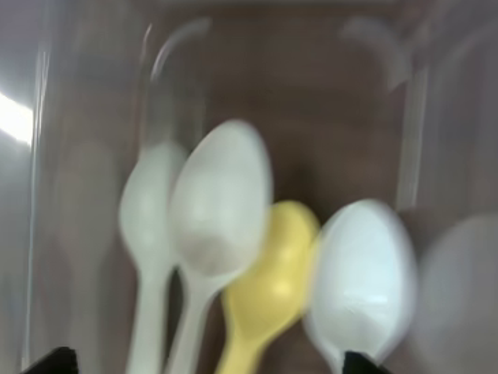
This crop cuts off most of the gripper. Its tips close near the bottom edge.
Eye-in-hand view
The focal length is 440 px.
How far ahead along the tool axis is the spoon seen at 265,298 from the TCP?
roughly 6.2 centimeters

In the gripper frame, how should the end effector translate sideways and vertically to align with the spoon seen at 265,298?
right 2.0 centimeters / down 2.6 centimeters

